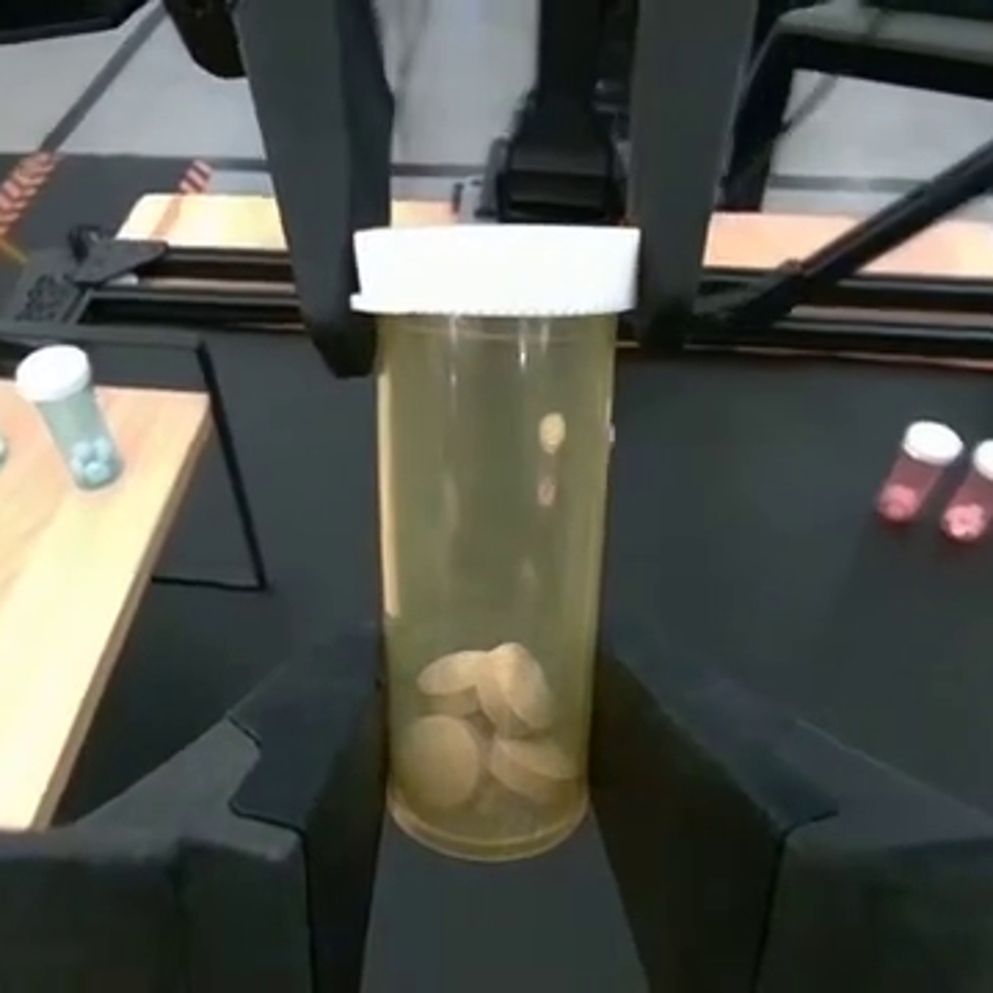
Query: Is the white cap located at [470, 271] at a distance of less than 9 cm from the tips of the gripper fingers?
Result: Yes
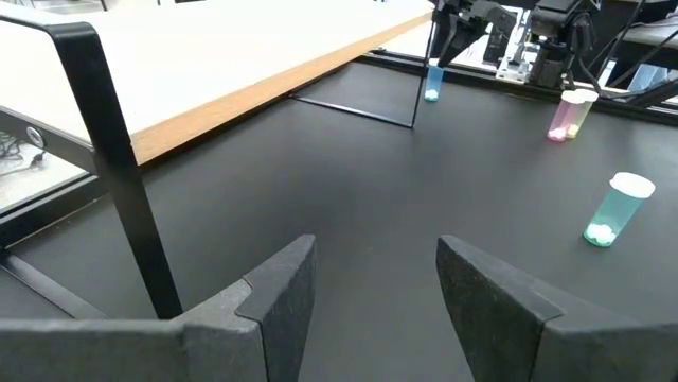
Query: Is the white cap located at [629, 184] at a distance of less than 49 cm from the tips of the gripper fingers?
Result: Yes
